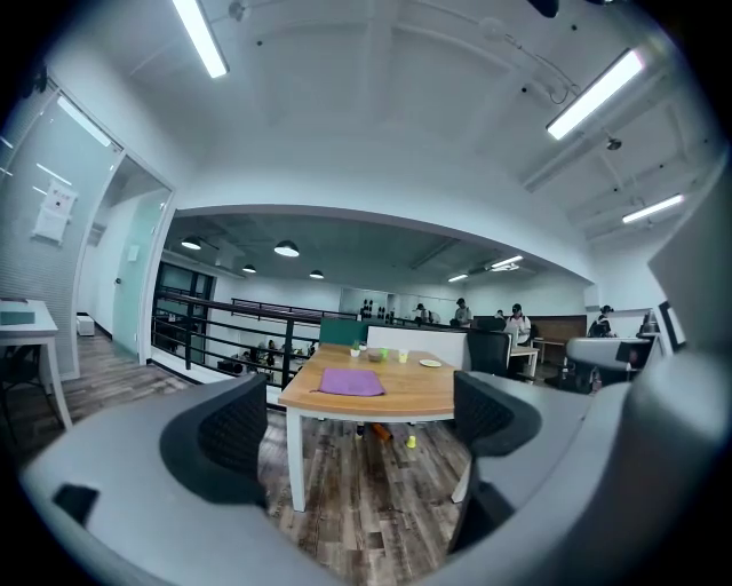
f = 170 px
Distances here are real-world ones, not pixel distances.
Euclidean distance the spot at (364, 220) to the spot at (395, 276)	13.9 ft.
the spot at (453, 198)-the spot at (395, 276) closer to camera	The spot at (453, 198).
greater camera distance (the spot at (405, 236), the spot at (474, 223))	The spot at (405, 236).
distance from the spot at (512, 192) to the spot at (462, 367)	9.1 ft.
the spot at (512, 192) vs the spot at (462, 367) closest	The spot at (462, 367).
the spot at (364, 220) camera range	6.3 ft.
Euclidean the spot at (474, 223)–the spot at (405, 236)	8.4 ft.
